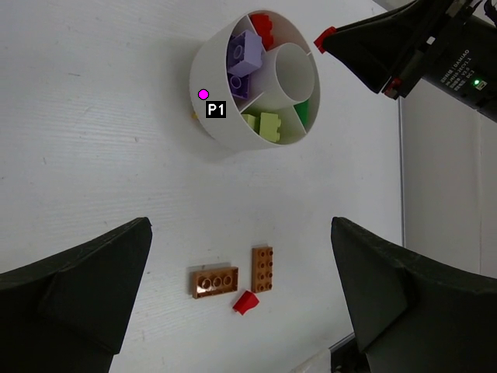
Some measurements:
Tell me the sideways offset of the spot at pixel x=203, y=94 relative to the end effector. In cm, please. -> Around 4.4 cm to the left.
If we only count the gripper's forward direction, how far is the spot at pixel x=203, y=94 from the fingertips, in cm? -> Approximately 20.3 cm.
